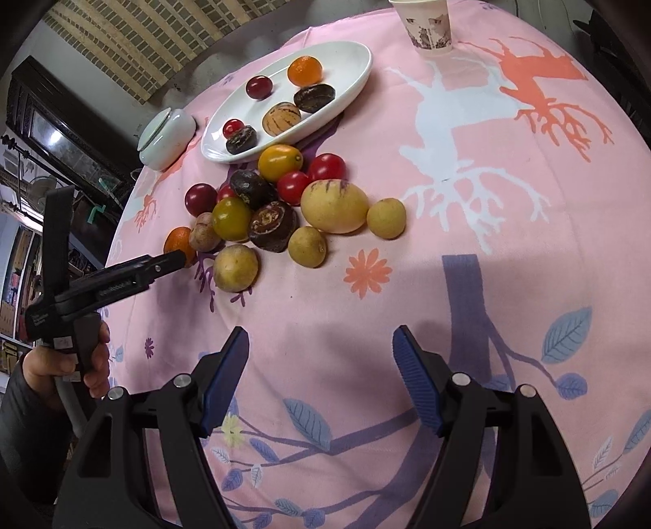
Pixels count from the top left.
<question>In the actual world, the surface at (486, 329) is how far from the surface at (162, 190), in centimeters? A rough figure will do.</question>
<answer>Just about 50 centimeters.</answer>
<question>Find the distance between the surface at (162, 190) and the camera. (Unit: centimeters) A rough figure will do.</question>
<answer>Maybe 37 centimeters.</answer>
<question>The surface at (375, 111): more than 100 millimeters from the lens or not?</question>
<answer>yes</answer>
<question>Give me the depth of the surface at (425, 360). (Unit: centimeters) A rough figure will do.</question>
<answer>Looks like 8 centimeters.</answer>
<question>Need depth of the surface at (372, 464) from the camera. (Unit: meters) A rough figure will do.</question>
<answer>0.12 meters.</answer>
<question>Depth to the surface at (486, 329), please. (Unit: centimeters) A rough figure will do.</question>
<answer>About 12 centimeters.</answer>
